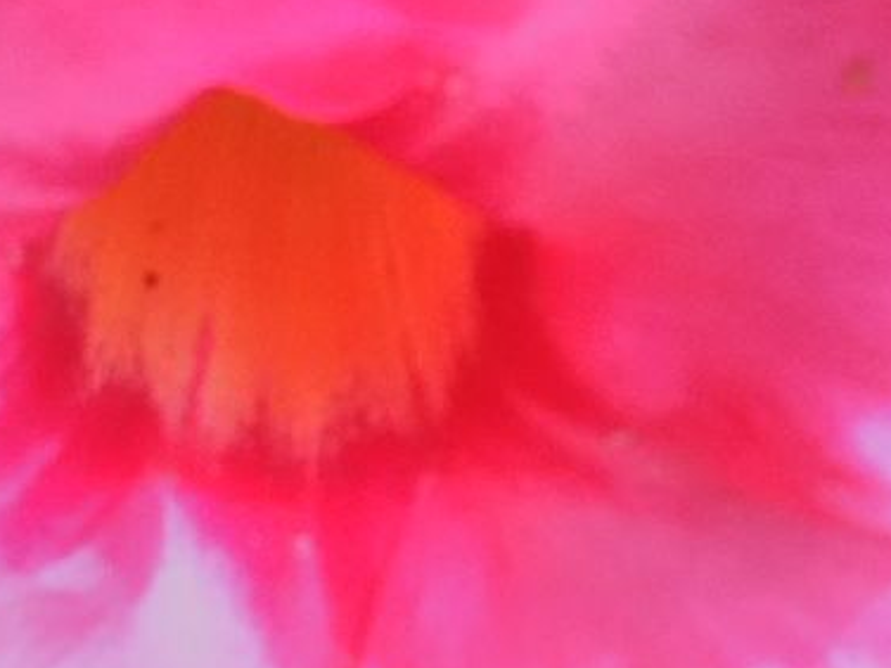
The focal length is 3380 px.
Prompt: Is the orange flower center at x=271, y=283 less than 0.4 meters away from where the picture was taken? Write 1 for yes and 0 for no.
Response: 1

Prompt: ok so the spot at x=434, y=39 and the spot at x=159, y=254, which one is further away from the camera in this shot
Response: The spot at x=159, y=254.

Prompt: What depth does the camera see the spot at x=859, y=434 at?
Response: 0.162 meters.

Prompt: What's the straight distance from the spot at x=619, y=174 over to the orange flower center at x=271, y=283?
Response: 0.030 meters.

